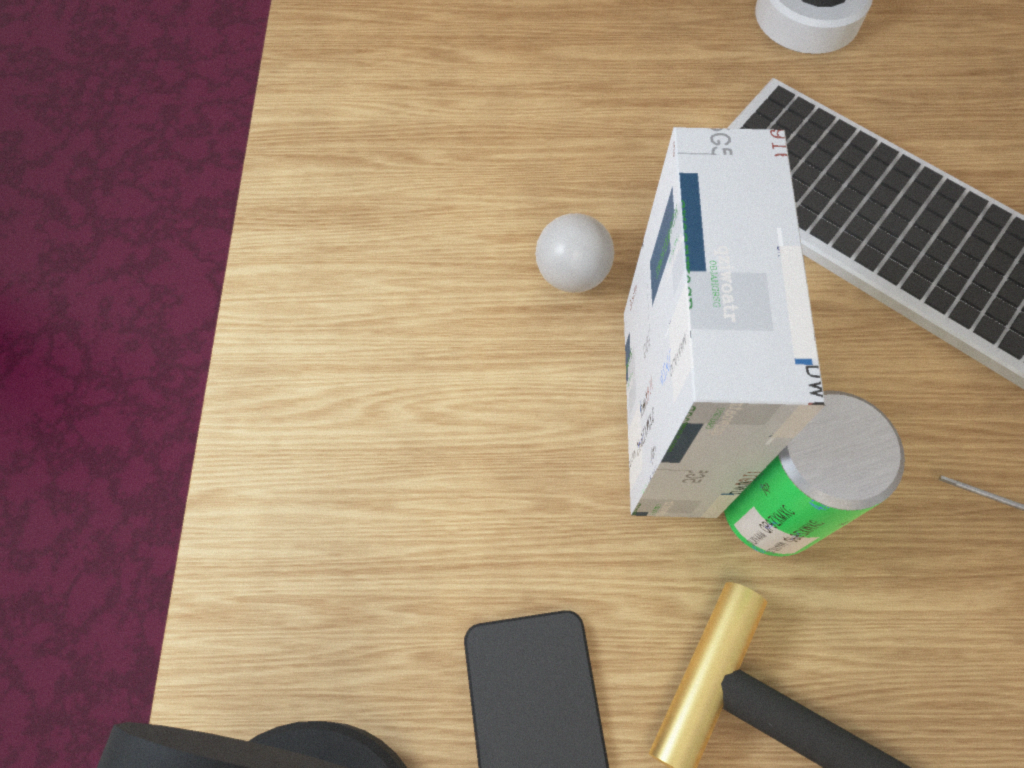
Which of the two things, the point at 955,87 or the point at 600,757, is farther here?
the point at 955,87

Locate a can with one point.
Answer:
(820, 478)

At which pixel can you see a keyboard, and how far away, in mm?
[902, 229], 581 mm

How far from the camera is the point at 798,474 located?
39.3cm

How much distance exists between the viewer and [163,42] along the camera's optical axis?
6.085 feet

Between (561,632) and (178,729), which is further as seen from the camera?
(561,632)

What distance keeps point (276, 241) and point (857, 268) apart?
1.441ft

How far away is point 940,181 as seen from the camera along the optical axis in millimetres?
603

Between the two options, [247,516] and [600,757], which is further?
[247,516]

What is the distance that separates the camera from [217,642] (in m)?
0.475

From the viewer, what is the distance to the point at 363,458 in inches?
20.63

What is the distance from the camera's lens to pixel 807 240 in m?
0.580

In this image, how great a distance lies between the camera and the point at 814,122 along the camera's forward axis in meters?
0.624

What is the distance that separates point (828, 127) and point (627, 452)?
1.070 ft

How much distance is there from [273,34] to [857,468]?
603 mm

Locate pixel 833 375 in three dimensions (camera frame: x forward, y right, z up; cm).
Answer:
(55.0, 22.9, 0.6)

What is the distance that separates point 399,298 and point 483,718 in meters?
0.296

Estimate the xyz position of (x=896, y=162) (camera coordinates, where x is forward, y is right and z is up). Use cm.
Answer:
(60.7, 30.3, 17.4)

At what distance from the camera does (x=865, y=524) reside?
0.505m
